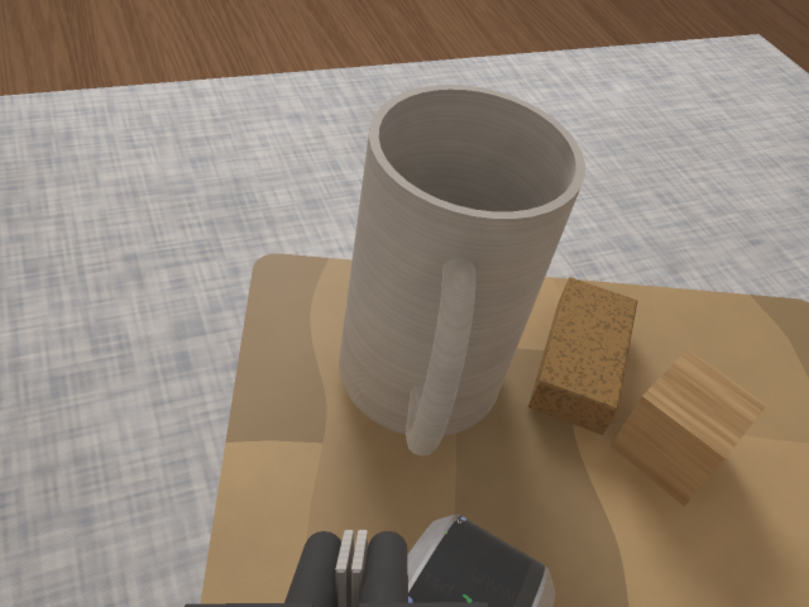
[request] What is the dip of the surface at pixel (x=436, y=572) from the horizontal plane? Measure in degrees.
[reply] 14°
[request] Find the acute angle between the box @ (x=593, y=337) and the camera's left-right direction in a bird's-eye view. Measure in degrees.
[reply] 71°
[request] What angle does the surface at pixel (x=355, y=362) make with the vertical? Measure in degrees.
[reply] 0°
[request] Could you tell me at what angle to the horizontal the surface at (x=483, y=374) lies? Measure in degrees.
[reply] 90°
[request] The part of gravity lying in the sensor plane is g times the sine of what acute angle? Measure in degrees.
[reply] 43°
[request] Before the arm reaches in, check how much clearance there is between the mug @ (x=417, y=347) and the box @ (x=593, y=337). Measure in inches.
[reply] 0.5 in
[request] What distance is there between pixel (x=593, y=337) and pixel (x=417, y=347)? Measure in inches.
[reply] 3.8 in
